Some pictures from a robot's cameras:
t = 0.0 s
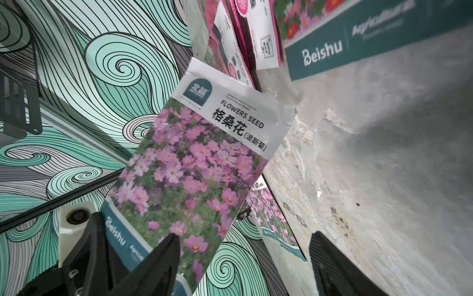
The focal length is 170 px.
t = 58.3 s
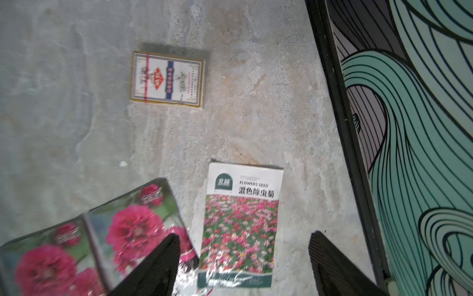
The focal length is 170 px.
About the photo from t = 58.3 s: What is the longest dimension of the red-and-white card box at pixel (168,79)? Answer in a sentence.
It comes to about 8.9 centimetres.
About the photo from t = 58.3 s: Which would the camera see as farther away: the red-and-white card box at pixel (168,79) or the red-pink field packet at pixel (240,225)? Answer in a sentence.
The red-pink field packet is the more distant one.
